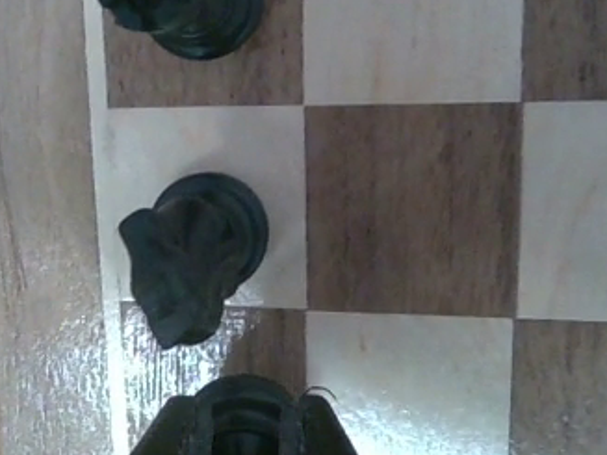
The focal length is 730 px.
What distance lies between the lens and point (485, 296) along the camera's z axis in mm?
106

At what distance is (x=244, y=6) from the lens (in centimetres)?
9.6

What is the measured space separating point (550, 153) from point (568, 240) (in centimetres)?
1.2

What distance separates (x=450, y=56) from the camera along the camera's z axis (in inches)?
3.91

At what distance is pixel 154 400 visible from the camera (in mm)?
118

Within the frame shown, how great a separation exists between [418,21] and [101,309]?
6.5cm

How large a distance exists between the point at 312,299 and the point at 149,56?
0.143 feet

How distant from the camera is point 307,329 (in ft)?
0.365

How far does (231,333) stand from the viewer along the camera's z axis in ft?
0.371

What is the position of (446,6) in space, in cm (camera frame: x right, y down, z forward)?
(1.9, -3.0, 9.8)

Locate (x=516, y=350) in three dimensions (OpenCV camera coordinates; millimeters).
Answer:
(30, 17, 108)

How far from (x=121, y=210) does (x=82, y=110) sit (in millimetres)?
17

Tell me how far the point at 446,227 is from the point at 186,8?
4.9 centimetres

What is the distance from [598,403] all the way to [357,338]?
0.035 metres

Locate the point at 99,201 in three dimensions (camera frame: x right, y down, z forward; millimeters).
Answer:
(-32, -4, 111)

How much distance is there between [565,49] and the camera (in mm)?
97

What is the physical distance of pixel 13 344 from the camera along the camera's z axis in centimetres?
11.9

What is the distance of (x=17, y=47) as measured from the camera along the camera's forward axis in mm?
107
